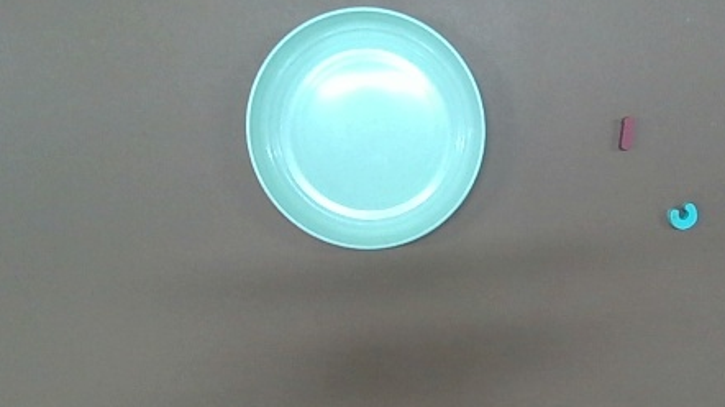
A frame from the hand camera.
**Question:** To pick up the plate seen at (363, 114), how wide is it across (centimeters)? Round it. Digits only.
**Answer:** 20

